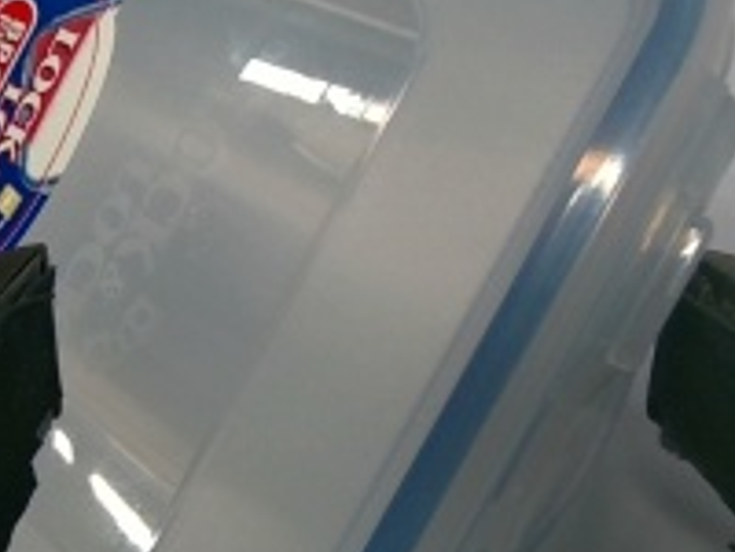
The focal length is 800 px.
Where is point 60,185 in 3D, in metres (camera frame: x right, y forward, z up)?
(-0.044, 0.111, 0.013)

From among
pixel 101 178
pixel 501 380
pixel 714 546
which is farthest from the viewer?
pixel 714 546

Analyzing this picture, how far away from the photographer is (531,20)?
89mm

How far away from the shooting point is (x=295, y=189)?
0.097 metres

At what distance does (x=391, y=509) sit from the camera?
0.086m

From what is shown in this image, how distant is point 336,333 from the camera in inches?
3.63

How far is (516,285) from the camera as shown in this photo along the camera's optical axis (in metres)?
0.085

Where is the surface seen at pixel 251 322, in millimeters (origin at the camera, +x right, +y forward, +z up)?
(-14, 97, -6)

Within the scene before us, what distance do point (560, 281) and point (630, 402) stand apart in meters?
0.067

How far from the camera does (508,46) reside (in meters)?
0.090

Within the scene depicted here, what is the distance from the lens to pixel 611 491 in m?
0.141

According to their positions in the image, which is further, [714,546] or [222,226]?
[714,546]

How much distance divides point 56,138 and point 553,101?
0.070 m

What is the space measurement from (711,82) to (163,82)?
0.067 metres

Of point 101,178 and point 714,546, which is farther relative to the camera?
point 714,546

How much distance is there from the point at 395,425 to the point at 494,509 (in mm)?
14

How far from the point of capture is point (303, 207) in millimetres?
96

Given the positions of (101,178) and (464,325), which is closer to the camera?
(464,325)

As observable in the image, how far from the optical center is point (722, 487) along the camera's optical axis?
0.284ft

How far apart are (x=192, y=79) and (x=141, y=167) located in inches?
0.55

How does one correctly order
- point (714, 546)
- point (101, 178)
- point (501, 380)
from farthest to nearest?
1. point (714, 546)
2. point (101, 178)
3. point (501, 380)

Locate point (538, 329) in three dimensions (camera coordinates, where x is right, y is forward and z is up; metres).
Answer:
(0.017, 0.083, -0.005)

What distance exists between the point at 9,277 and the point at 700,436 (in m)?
0.074
